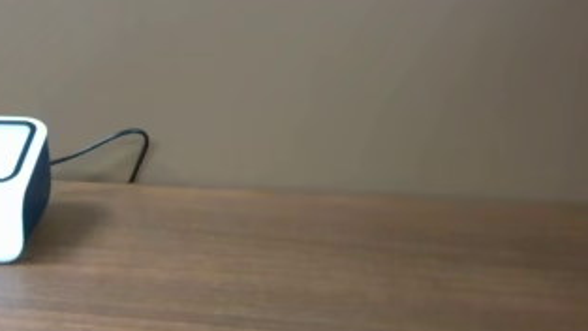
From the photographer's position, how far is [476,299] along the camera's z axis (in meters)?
0.468

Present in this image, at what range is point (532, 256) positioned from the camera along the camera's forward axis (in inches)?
21.14

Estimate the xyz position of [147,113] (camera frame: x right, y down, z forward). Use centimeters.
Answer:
(-14.8, -5.2, 60.2)

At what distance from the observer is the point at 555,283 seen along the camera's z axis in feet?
1.641

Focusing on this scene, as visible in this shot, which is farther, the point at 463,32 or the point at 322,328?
the point at 463,32

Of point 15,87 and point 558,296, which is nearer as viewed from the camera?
point 558,296

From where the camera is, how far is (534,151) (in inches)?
24.75

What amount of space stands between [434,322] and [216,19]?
1.068ft

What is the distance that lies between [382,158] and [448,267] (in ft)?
0.499

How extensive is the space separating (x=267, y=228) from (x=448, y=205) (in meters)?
0.186

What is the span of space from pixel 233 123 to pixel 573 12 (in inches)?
12.51

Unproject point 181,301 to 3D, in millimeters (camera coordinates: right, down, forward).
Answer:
(-83, 99, 433)

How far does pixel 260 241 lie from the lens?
52.6 cm

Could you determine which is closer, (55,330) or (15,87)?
(55,330)

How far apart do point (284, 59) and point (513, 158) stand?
24.5 cm

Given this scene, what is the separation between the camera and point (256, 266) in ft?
1.604

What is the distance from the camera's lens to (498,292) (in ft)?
1.571

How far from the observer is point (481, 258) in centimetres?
52.7

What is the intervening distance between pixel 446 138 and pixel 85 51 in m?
0.361

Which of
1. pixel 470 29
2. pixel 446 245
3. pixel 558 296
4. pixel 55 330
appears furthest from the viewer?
pixel 470 29

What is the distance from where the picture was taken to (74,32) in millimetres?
569

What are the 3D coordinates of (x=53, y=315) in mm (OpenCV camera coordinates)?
(-169, 105, 405)

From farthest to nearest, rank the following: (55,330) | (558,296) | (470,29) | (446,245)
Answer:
(470,29) → (446,245) → (558,296) → (55,330)
